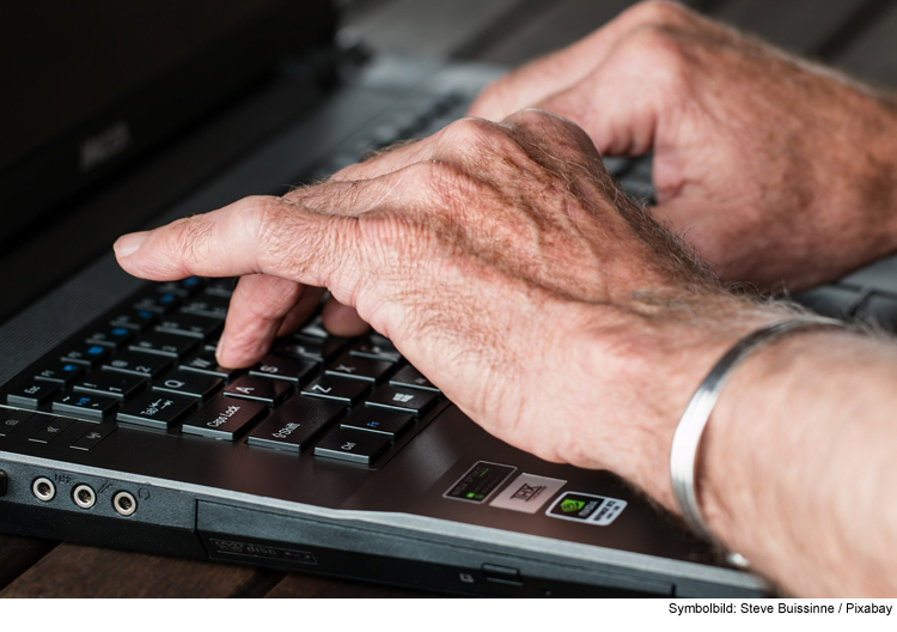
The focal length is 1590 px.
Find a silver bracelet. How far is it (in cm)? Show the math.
Pixel: (706, 407)
Edges: (675, 496), (780, 321)
Apparent size = √((780 − 675)² + (496 − 321)²) = 204 px
Real size ≈ 6.0 cm
Distance = focal length × real size / apparent size = 1590 × 6.0 / 204 = 46.8 cm
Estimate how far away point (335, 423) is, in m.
0.542
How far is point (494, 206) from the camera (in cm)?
55.0
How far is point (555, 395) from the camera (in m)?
0.504
